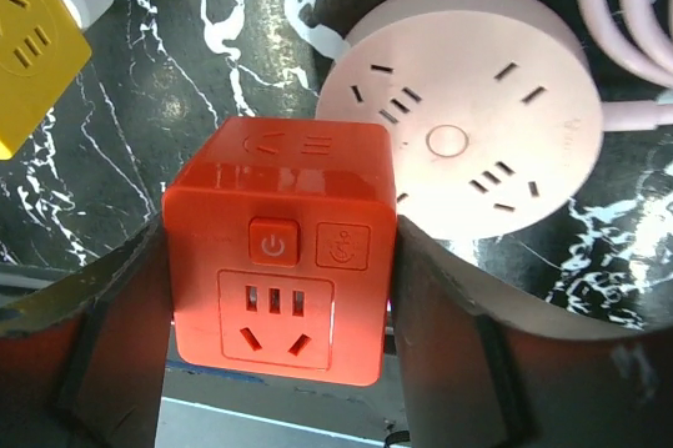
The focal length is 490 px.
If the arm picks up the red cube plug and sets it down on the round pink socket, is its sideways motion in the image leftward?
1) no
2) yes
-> 1) no
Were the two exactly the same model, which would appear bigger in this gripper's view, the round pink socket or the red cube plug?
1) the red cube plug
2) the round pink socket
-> 1) the red cube plug
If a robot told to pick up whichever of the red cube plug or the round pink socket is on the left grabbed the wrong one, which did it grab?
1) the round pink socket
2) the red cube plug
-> 1) the round pink socket
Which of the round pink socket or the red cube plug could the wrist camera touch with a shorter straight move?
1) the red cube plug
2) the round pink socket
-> 1) the red cube plug
